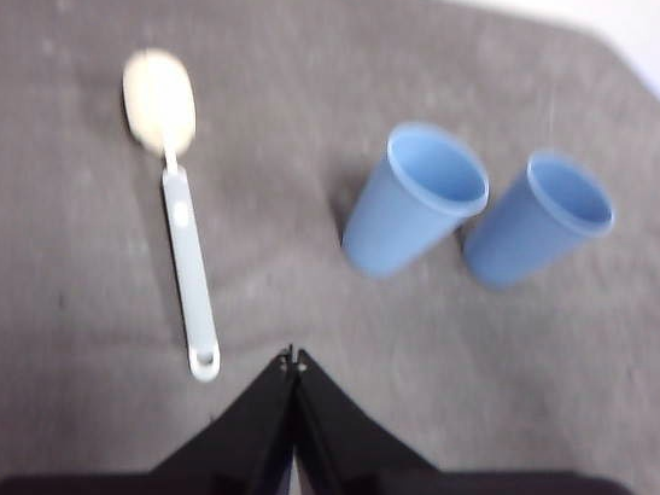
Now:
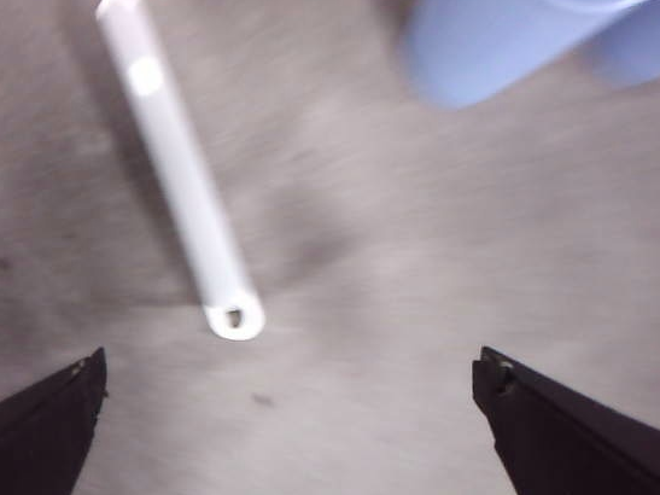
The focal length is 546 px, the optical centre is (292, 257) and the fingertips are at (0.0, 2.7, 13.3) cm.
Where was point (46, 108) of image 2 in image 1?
[113, 223]
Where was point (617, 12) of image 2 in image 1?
[460, 216]
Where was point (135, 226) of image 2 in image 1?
[152, 295]
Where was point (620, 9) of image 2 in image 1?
[462, 214]
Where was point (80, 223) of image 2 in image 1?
[117, 287]
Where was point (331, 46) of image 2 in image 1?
[299, 225]
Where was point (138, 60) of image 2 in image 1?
[179, 203]
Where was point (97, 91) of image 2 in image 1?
[145, 220]
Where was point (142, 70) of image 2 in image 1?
[180, 210]
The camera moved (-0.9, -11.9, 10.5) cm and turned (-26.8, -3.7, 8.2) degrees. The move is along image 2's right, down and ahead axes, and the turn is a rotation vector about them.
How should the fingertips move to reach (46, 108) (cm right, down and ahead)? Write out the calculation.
Match in image 1: (113, 223)
Lens distortion: small
With the camera's turn undone = (113, 223) rotated by (26.8, 3.7, -8.2) degrees = (106, -29)
Disparity in y = -29 - 108 = -137 px
Pixels from centre = -29 - 257 = -286 px
Depth = (focal length * move down - pixels from centre * move ahead) / disparity = (546 * (-11.9) - (-286) * 10.5) / (-137) = (-6497.4 - (-3003)) / (-137) = -3494.4 / (-137) = 25.5 cm
Right of the camera = (x - centre x) * depth / focal length = (46 - 292) * 25.5 / 546 = -11.5 cm
Down from the camera = (y - centre y) * depth / focal length = (108 - 257) * 25.5 / 546 = -7.0 cm
Offset = (right, down, depth) - fingertips = (-11.5, -7.0, 25.5) - (0.0, 2.7, 13.3) = (-11.5, -9.7, 12.2) cm
Between the fingers? no
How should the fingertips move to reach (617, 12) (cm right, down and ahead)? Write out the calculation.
Match in image 1: (460, 216)
Lens distortion: small
With the camera's turn undone = (460, 216) rotated by (26.8, 3.7, -8.2) degrees = (504, -111)
Disparity in y = -111 - 12 = -123 px
Pixels from centre = -111 - 257 = -368 px
Depth = (focal length * move down - pixels from centre * move ahead) / disparity = (546 * (-11.9) - (-368) * 10.5) / (-123) = (-6497.4 - (-3864)) / (-123) = -2633.4 / (-123) = 21.4 cm
Right of the camera = (x - centre x) * depth / focal length = (617 - 292) * 21.4 / 546 = 12.7 cm
Down from the camera = (y - centre y) * depth / focal length = (12 - 257) * 21.4 / 546 = -9.6 cm
Offset = (right, down, depth) - fingertips = (12.7, -9.6, 21.4) - (0.0, 2.7, 13.3) = (12.7, -12.3, 8.1) cm
Between the fingers? no
